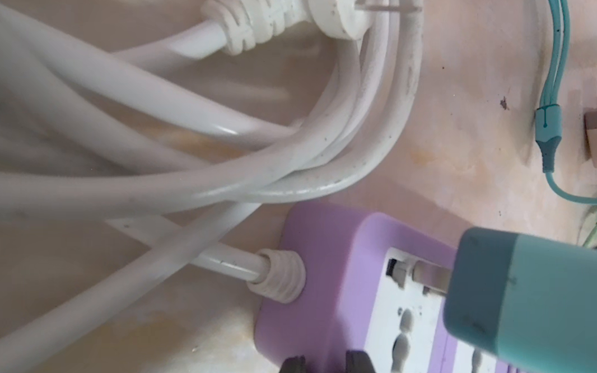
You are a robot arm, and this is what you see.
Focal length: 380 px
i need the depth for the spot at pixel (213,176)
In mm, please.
72 millimetres.
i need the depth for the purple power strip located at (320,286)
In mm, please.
101 millimetres.
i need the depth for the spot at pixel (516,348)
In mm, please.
77 millimetres.
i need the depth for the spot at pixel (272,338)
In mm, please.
109 millimetres.
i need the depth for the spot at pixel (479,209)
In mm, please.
198 millimetres.
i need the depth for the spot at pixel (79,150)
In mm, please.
68 millimetres.
